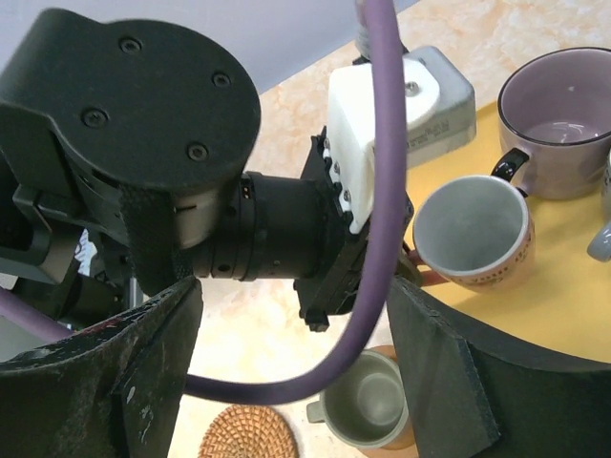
**Compute the distance from the fingertips to the woven coaster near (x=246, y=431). Tell me briefly.**
Estimated at 26.6 cm.

**How far forward is the dark purplish cup near (x=555, y=102), measured from the fingertips along where the gripper points? Tell me briefly.**
20.0 cm or so.

**How much more must the gripper move forward for its fingers to be level with the yellow tray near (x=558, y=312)? Tell me briefly.**
5.5 cm more.

